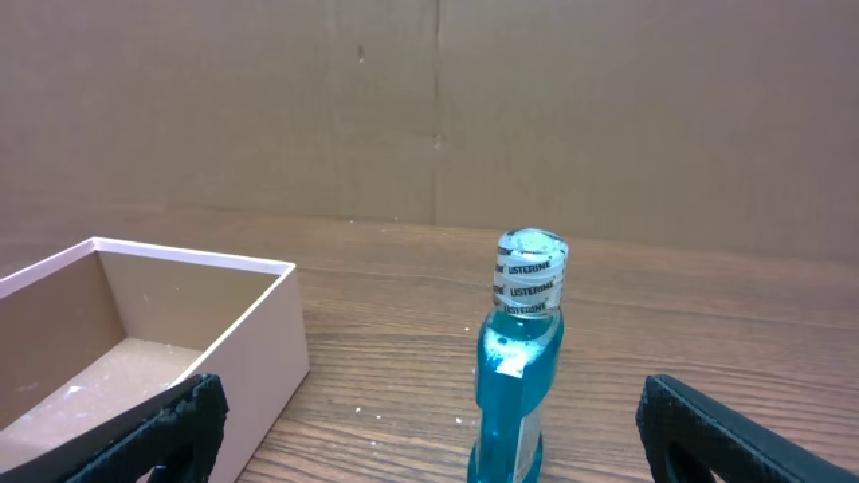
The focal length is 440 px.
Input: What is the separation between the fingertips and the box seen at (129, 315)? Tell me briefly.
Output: Close to 39.4 centimetres.
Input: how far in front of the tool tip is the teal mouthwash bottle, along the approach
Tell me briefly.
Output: Roughly 8.9 centimetres.
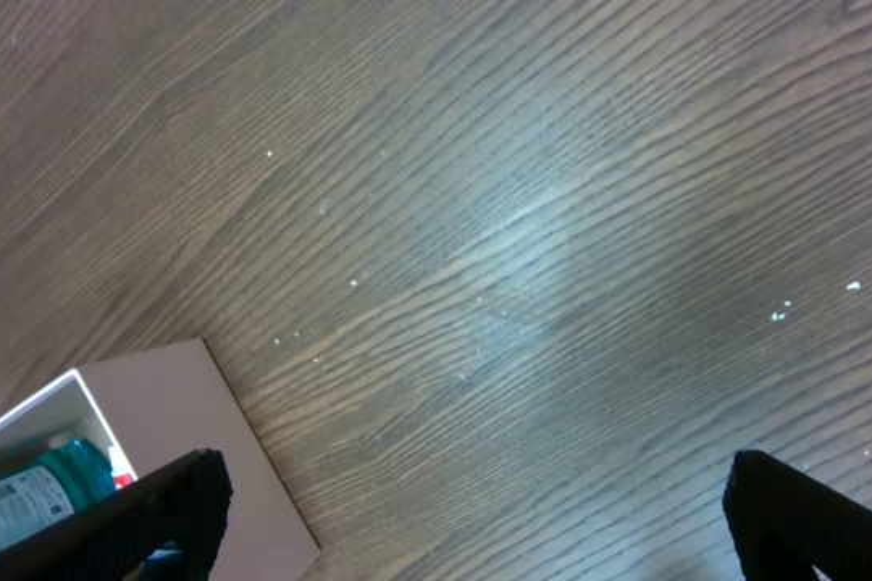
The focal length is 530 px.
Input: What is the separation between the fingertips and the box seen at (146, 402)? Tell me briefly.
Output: Close to 30.6 centimetres.
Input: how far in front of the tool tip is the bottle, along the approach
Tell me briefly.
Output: Roughly 21.8 centimetres.
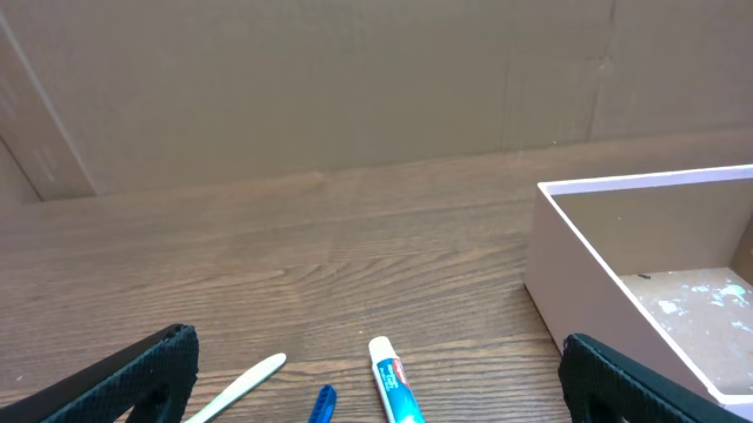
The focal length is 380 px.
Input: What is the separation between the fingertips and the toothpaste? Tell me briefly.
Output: Close to 16.7 centimetres.
